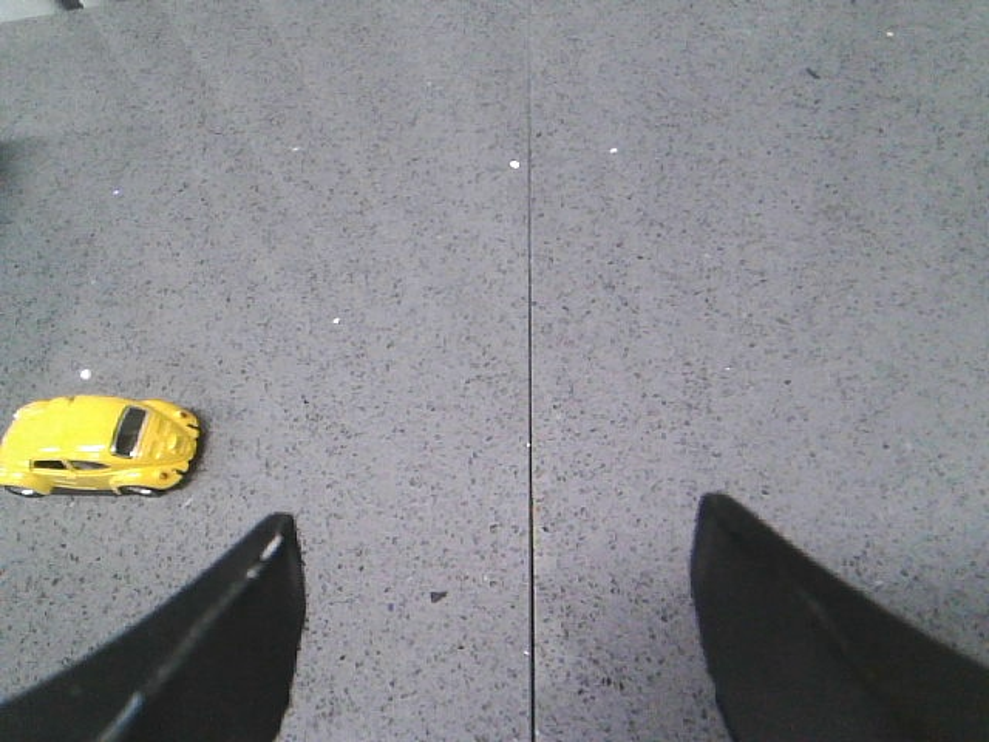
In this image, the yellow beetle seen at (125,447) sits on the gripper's left.
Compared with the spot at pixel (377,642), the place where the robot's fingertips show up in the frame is higher.
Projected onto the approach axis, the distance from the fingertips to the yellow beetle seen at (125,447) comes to 23.4 cm.
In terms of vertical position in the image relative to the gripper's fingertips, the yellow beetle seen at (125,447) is further up.
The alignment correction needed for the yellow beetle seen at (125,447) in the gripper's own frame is 18.2 cm left and 10.3 cm down.
